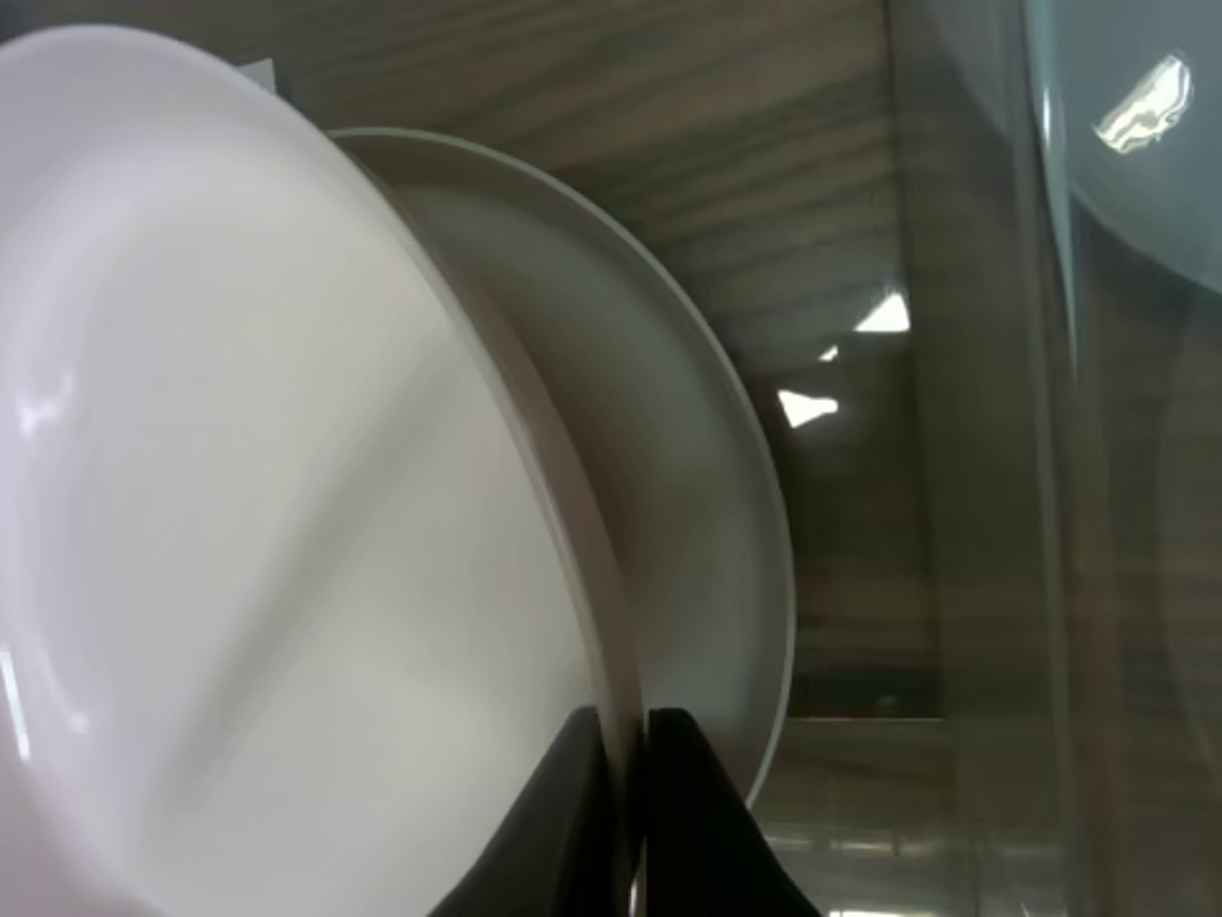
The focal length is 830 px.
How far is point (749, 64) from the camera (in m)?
0.174
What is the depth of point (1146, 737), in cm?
16.0
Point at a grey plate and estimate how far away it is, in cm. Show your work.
Pixel: (594, 306)
Edges: (473, 145), (783, 710)
Size in the image = √((783 - 473)² + (710 - 145)²) = 644 px
Real size ≈ 14.6 cm
Depth = focal length × real size / size in the image = 830 × 14.6 / 644 = 18.8 cm
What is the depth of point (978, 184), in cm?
16.2
